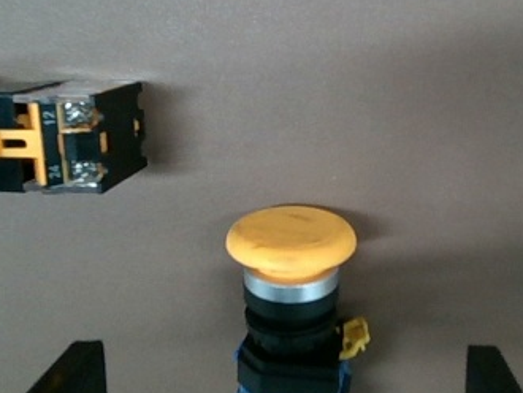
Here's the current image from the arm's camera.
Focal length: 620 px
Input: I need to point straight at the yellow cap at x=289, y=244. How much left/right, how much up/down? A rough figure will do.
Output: left by 0.00 m and up by 0.03 m
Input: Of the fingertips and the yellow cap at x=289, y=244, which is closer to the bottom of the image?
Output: the fingertips
